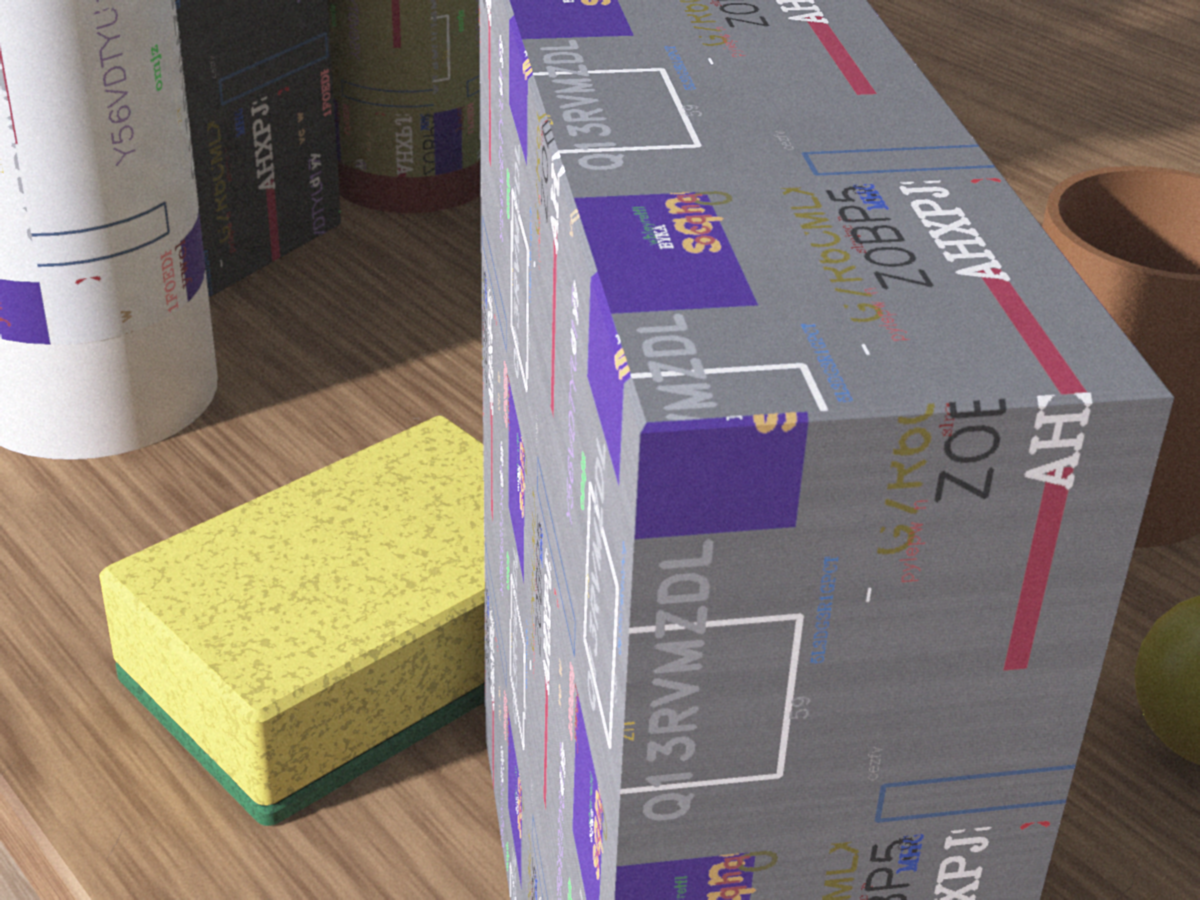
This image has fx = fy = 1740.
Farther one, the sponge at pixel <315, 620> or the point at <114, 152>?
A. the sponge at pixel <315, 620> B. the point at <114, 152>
B
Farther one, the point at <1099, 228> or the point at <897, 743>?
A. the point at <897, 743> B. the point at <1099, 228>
B
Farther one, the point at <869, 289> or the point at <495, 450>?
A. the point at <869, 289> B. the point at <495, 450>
B
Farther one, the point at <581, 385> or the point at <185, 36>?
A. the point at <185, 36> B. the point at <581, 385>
A
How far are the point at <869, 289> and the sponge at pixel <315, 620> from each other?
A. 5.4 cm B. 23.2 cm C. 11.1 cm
B
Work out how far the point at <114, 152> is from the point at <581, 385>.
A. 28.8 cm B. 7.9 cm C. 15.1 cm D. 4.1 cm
A
